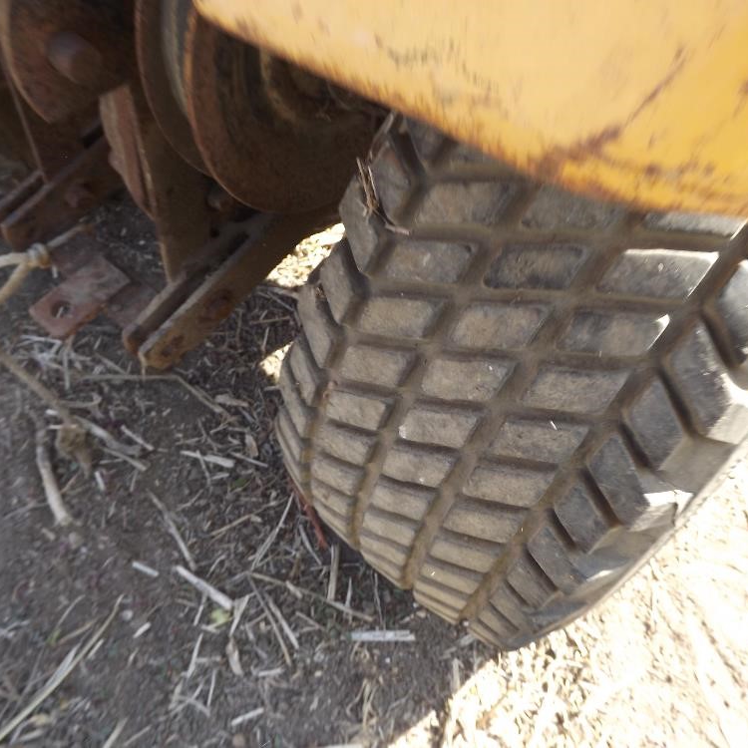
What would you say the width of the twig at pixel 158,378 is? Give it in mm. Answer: 6 mm
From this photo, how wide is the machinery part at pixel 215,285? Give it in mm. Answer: 55 mm
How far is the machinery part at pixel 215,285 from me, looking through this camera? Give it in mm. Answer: 810 mm
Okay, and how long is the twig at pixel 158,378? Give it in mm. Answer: 156 mm
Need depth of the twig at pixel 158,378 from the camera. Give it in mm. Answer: 975 mm
